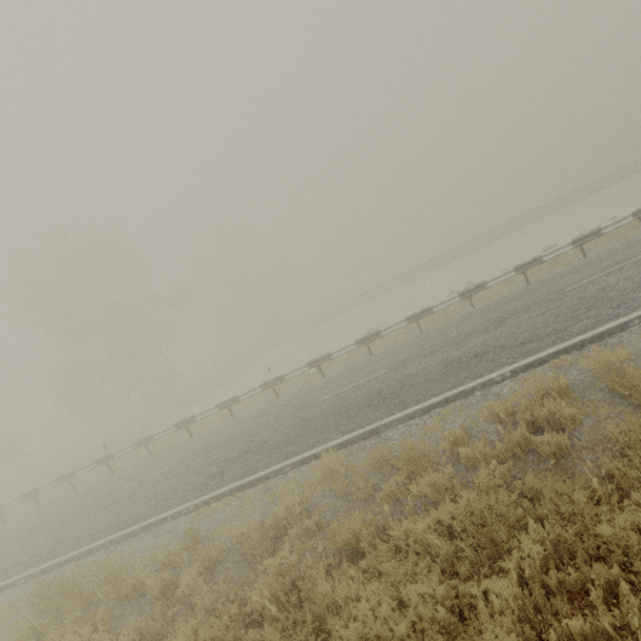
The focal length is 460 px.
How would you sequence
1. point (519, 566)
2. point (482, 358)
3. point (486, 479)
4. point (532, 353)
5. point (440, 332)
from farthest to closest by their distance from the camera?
point (440, 332) > point (482, 358) > point (532, 353) > point (486, 479) > point (519, 566)

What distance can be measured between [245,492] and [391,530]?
15.9ft

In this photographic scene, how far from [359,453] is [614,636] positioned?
5813 millimetres

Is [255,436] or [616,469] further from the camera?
[255,436]

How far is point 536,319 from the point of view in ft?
34.4

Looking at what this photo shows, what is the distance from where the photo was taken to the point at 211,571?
23.1ft

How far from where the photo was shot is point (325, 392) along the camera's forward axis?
1388 cm

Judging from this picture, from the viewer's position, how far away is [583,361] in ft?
20.6

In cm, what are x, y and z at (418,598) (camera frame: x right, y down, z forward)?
(93, 266, 411)

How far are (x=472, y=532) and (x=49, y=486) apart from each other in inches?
805

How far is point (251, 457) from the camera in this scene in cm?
1118

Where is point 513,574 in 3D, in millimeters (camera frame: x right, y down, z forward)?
(1757, 2321, 3875)

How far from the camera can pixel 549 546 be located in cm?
388

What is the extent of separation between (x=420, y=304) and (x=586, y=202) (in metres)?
23.1

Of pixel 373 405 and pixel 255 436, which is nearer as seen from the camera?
pixel 373 405

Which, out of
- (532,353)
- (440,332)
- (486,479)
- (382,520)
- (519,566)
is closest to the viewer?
(519,566)

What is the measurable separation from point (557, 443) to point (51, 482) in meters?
20.7
